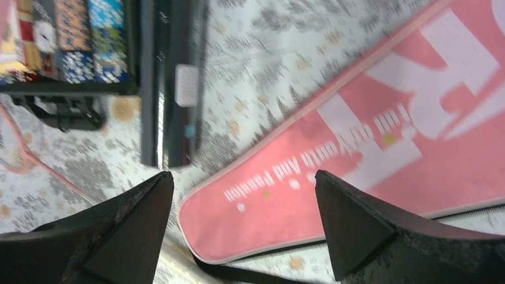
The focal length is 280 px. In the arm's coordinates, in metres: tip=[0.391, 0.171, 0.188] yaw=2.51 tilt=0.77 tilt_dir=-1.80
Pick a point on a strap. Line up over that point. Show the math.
Strap: at (233, 274)
Going straight down, the gripper lands at: (298, 134)
Gap right in the picture ≈ -0.089 m
Gap up in the picture ≈ -0.207 m
Picture right, in the arm's axes = (cos(yaw), sin(yaw)) = (cos(2.51), sin(2.51)) = (-0.807, 0.590)
Picture up, in the arm's axes = (-sin(yaw), cos(yaw)) = (-0.590, -0.807)
Move = gap right × picture right + gap up × picture up = -0.089 × (-0.807, 0.590) + (-0.207) × (-0.590, -0.807) = (0.194, 0.115) m
Goal = tip + move = (0.391, 0.171) + (0.194, 0.115) = (0.585, 0.286) m
Length of the move = √(0.194² + 0.115²) = 0.226 m
Lined up already (within 0.02 m)? 0.226 ≥ 0.02, so no
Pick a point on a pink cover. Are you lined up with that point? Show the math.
Pink cover: at (408, 133)
Going straight down, the gripper lands at: (298, 134)
Gap right in the picture ≈ 0.105 m
Gap up in the picture ≈ 0.007 m
Picture right, in the arm's axes = (cos(yaw), sin(yaw)) = (cos(2.51), sin(2.51)) = (-0.807, 0.590)
Picture up, in the arm's axes = (-sin(yaw), cos(yaw)) = (-0.590, -0.807)
Move = gap right × picture right + gap up × picture up = 0.105 × (-0.807, 0.590) + 0.007 × (-0.590, -0.807) = (-0.089, 0.056) m
Goal = tip + move = (0.391, 0.171) + (-0.089, 0.056) = (0.302, 0.227) m
Length of the move = √((-0.089)² + 0.056²) = 0.105 m
Lined up (within 0.02 m)? 0.105 ≥ 0.02, so no
